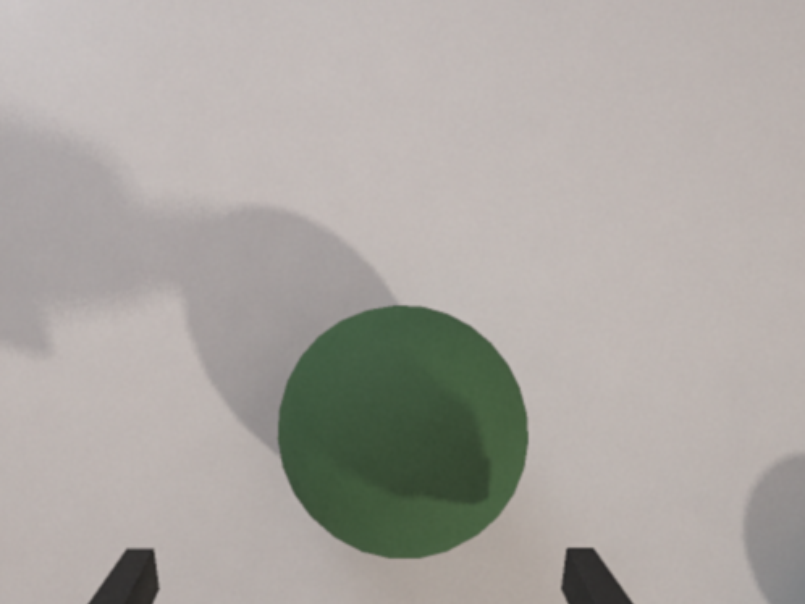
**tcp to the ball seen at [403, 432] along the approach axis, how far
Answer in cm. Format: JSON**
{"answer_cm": 2.0}

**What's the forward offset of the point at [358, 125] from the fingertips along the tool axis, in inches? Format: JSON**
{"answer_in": 5.3}

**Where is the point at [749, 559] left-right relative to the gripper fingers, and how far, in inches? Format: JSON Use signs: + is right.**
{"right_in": 5.1}

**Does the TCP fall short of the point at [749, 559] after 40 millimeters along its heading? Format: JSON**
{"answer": true}

